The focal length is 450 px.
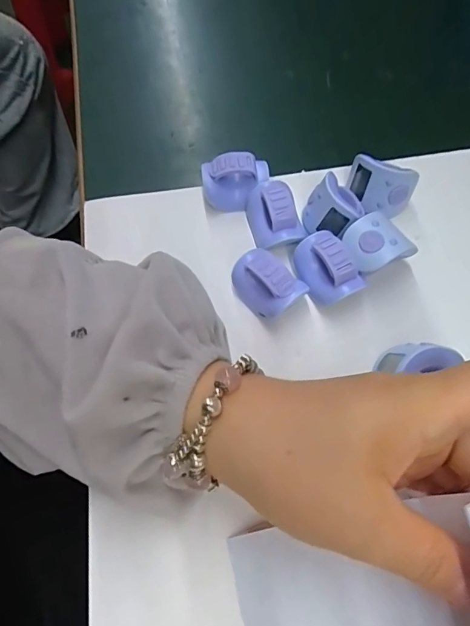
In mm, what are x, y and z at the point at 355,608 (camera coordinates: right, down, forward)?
(51, 124, 189)

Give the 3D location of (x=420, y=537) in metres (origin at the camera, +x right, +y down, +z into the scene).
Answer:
(0.061, 0.075, 0.150)

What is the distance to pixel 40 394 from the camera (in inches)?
7.27

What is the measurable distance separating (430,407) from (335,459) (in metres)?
0.037

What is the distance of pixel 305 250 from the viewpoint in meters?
0.253

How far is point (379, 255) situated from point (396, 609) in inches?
6.43

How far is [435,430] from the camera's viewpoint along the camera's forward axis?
0.502ft

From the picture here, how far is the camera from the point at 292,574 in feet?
0.649

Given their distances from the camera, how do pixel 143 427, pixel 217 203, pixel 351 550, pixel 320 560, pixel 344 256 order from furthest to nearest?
1. pixel 217 203
2. pixel 344 256
3. pixel 320 560
4. pixel 143 427
5. pixel 351 550

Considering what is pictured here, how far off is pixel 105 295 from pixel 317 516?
12.0 cm

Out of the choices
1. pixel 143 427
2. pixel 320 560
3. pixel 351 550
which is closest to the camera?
pixel 351 550

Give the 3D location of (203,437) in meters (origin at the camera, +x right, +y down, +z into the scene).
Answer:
(-0.012, 0.046, 0.169)

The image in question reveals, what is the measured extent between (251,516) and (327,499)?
76 millimetres

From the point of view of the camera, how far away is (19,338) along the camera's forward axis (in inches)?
7.32

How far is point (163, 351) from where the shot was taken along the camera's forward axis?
0.576ft

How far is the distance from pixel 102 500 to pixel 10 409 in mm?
62

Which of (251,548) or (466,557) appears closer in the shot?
(466,557)

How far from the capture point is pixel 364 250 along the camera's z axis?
24.5 cm

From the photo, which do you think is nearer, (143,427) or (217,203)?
(143,427)

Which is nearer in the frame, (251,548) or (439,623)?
(439,623)

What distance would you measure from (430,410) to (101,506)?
0.151 m

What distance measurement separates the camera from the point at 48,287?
19.4cm

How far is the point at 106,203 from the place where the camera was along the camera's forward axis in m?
0.299
